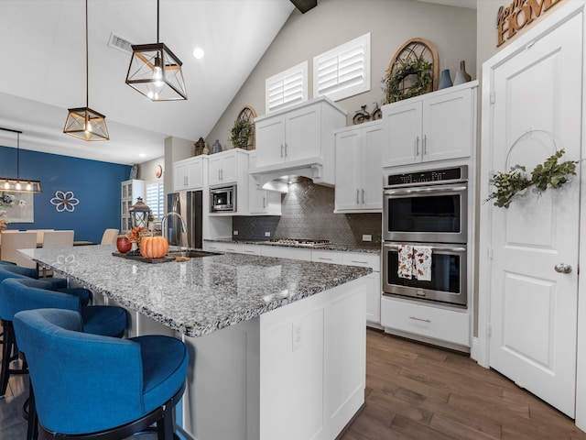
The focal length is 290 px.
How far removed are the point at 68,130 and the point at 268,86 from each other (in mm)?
3039

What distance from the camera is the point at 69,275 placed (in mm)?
1544

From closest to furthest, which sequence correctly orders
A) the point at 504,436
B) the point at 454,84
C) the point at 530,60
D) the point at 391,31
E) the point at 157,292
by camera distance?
the point at 157,292 → the point at 504,436 → the point at 530,60 → the point at 454,84 → the point at 391,31

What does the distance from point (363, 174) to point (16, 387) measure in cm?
350

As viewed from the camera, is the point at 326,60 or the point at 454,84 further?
the point at 326,60

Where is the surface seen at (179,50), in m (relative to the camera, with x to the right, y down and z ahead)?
(-1.73, -2.59, 4.50)

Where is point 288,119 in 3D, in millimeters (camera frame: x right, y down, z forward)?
(-55, -1336, 3906)

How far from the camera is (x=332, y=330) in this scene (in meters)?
1.49

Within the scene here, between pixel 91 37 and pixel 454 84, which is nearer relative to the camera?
pixel 454 84

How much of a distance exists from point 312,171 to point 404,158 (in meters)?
1.14

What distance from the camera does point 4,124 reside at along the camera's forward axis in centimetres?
539

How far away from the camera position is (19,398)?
1.91 metres

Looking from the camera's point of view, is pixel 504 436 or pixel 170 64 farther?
pixel 170 64

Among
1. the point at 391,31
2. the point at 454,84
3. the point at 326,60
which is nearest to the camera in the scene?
the point at 454,84

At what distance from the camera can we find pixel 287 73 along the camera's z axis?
4715mm

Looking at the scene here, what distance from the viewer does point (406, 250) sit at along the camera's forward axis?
2.82 m

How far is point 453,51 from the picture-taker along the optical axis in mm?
3129

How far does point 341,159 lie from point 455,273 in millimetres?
1798

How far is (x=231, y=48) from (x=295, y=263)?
4.29 meters

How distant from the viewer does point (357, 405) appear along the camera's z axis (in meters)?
1.77

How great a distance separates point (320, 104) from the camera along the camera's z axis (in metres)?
3.60

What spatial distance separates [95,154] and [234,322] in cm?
861

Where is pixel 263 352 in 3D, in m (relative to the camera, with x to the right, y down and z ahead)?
(-0.11, 0.48, 1.07)
